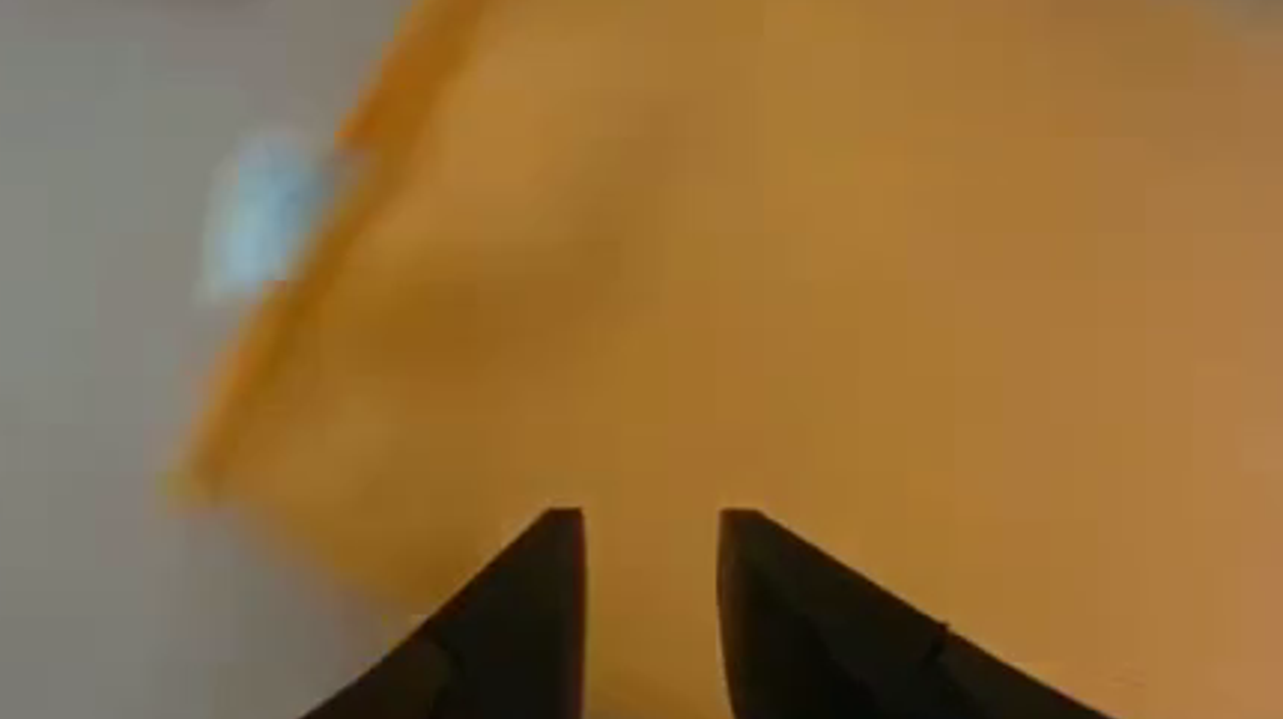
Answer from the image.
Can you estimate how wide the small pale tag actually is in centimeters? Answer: To fit around the small pale tag, the fingers should spread 1.7 centimetres.
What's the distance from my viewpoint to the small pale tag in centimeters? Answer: Along the camera's viewing axis, the small pale tag is 15.0 centimetres out.
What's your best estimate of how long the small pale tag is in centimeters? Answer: The span of the small pale tag along its longest direction is 2.9 centimetres.
